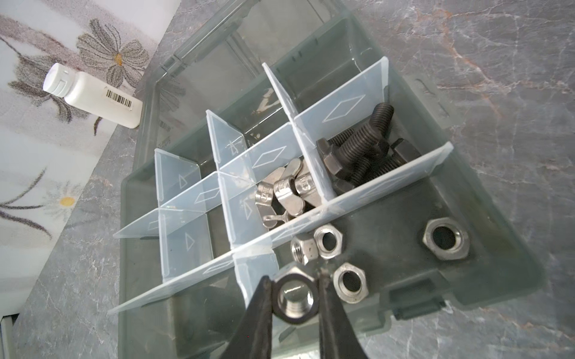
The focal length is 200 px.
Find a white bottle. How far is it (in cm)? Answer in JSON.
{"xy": [84, 91], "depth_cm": 28.5}
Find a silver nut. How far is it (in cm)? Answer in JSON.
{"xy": [446, 237], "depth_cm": 13.5}
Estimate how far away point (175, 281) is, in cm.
15.7
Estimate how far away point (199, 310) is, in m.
0.210
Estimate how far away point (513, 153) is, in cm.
13.7
